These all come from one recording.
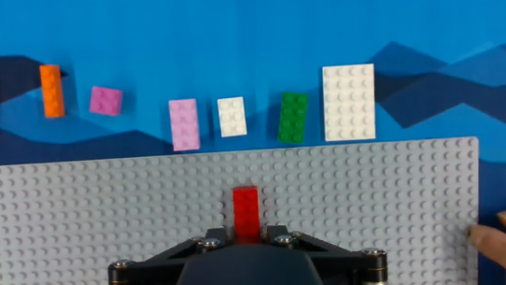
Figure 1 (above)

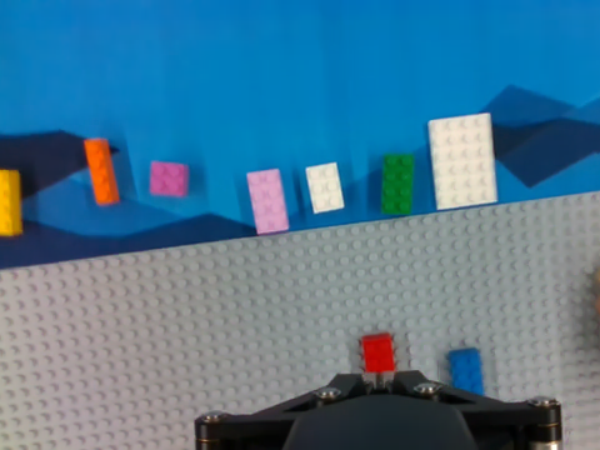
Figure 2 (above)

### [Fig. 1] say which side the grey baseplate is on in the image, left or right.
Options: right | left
left

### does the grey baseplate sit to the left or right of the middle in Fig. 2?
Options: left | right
left

